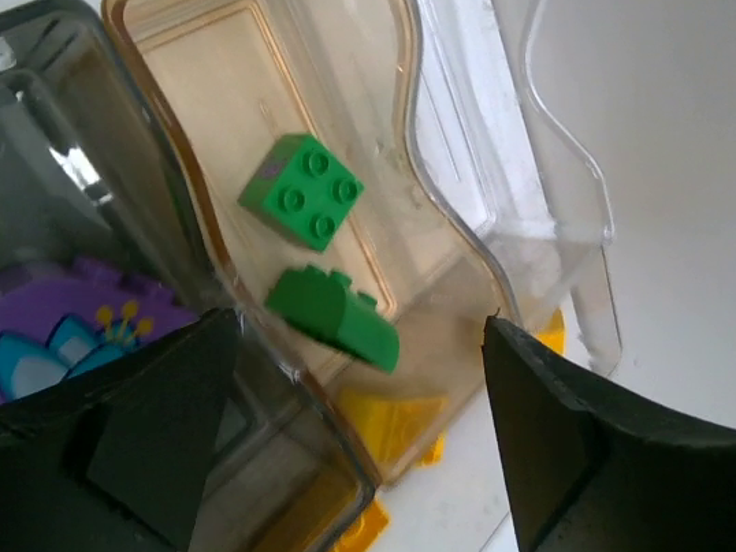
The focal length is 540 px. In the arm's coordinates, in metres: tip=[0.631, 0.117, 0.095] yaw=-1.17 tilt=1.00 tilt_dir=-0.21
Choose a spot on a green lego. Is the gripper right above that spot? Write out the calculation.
Green lego: pixel (303, 193)
Where the gripper would land: (236, 292)
Gap right in the image ~ 0.012 m
Gap up in the image ~ 0.037 m
Image right, in the arm's axes = (cos(yaw), sin(yaw)) = (cos(-1.17), sin(-1.17)) = (0.390, -0.921)
Image up, in the arm's axes = (-sin(yaw), cos(yaw)) = (0.921, 0.390)
Move = gap right * image right + gap up * image up = 0.012 * (0.390, -0.921) + 0.037 * (0.921, 0.390) = (0.039, 0.003) m
Goal = tip + move = (0.631, 0.117) + (0.039, 0.003) = (0.670, 0.120) m
Distance to move = sqrt(0.039**2 + 0.003**2) = 0.039 m
Lined up (within 0.02 m)? 0.039 >= 0.02, so no
